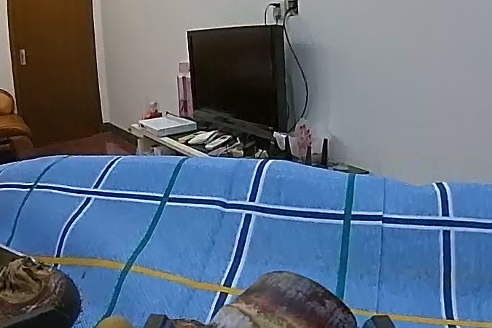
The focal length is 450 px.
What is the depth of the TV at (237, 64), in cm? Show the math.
Real span ≈ 43.1 cm
Edge pixels: (235, 26), (240, 120)
Span in pixels = sqrt((240 - 235)^2 + (120 - 26)^2) = 94 px
Depth = focal length * real span / span in pixels = 450 * 43.1 / 94 = 206.3 cm
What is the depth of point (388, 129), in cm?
150.1
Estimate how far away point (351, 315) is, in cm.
11.7
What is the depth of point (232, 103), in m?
2.039
